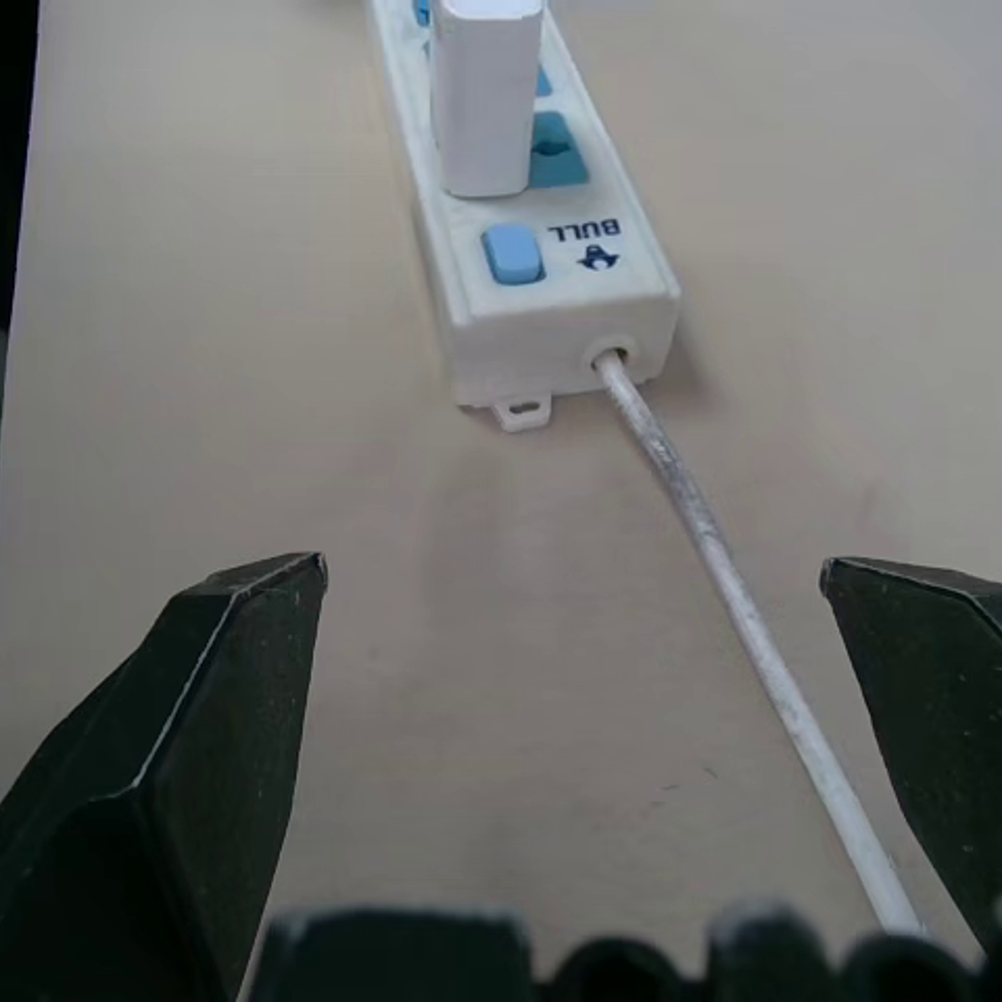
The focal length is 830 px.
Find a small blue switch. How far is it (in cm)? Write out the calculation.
Location: (512, 253)
Endpoints: (488, 258), (539, 248)
Apparent size = sqrt((539 - 488)^2 + (258 - 248)^2) = 52 px
True size: about 1.3 cm
Distance = focal length * true size / apparent size = 830 * 1.3 / 52 = 20.8 cm
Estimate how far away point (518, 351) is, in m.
0.199
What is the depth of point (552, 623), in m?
0.186
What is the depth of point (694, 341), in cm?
23.9
